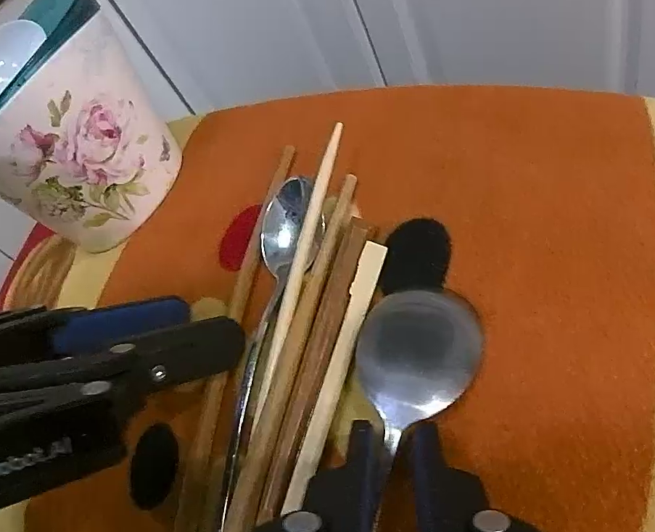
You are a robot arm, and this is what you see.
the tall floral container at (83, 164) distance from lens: 20.2 centimetres
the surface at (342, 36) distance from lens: 62.9 centimetres
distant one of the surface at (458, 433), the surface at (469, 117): the surface at (469, 117)
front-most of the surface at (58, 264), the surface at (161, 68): the surface at (58, 264)
